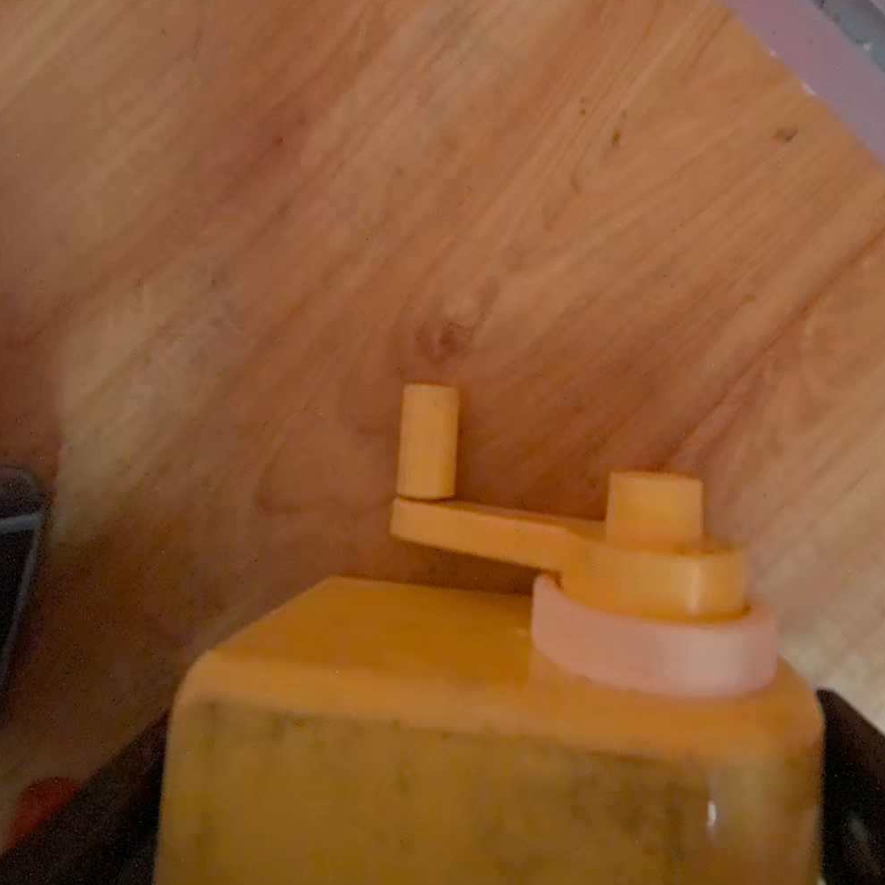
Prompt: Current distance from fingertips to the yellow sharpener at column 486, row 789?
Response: 0.032 m.

